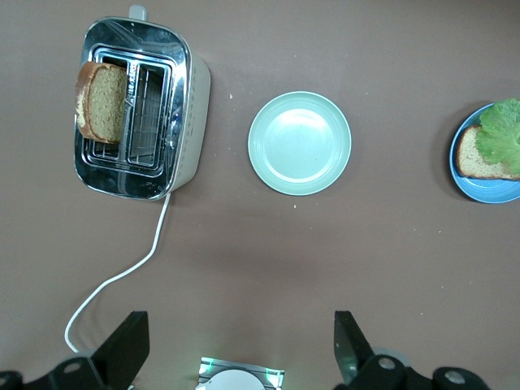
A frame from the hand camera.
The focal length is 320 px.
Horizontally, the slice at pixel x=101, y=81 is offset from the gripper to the left.
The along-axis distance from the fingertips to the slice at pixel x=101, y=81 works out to 26.2 centimeters.
